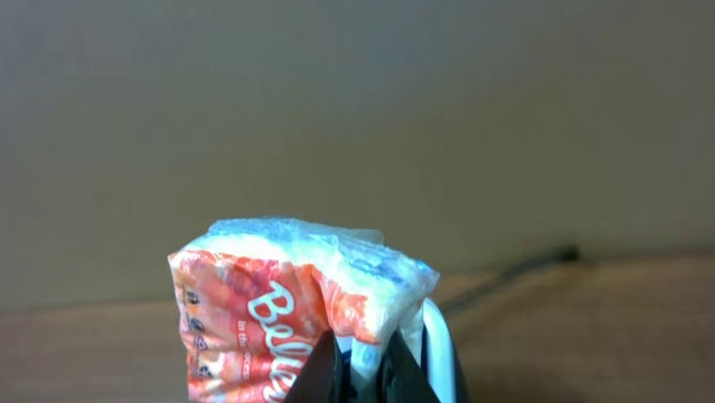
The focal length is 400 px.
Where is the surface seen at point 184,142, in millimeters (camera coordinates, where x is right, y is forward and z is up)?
(-113, 259, 39)

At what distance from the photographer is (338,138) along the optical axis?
0.234 meters

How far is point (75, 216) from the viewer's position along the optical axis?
337 mm

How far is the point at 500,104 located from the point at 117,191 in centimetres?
28.1

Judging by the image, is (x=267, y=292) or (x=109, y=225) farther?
(x=109, y=225)

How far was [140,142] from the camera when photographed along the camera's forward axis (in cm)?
26.7

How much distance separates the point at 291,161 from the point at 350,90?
0.065 meters

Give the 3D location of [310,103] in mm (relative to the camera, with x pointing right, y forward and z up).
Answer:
(-26, 223, 55)

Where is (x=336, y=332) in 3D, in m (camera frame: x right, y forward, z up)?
(-0.005, 0.086, -0.029)

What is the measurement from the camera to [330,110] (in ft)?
0.733

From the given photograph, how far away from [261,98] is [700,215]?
0.846 feet

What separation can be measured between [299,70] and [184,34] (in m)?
0.064

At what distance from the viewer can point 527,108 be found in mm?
200

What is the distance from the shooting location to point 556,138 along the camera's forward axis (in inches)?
8.14

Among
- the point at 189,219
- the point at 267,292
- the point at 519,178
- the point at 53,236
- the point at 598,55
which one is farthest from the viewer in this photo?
the point at 53,236

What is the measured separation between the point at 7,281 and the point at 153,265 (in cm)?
21.8

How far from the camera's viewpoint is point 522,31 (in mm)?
177

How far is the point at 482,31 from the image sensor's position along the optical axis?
18.1 centimetres

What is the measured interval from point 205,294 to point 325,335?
0.036m

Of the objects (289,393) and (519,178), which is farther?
(519,178)

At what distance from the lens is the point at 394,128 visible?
22.3 cm

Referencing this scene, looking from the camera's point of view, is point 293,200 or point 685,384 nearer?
point 685,384

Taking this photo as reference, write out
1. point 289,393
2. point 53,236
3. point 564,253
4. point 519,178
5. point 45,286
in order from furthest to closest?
point 45,286
point 53,236
point 564,253
point 519,178
point 289,393
